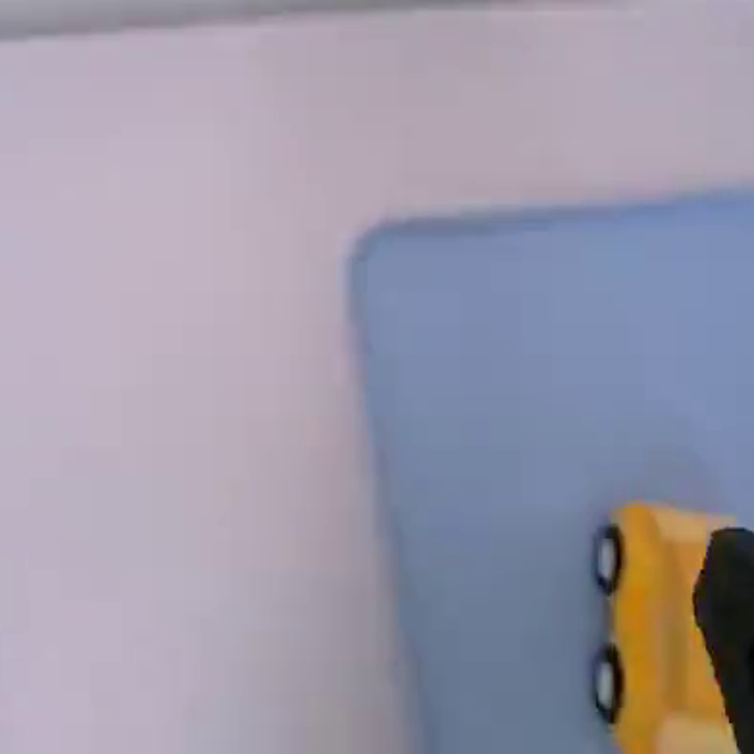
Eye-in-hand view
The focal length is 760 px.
**Question:** Laying a cloth over one half of the frame, left or right, which half leaves the yellow car covered?
**Answer:** Right.

**Question:** Splitting the photo into two halves along a vertical line through the gripper, is the yellow car missing from the left or right part?
**Answer:** Left.

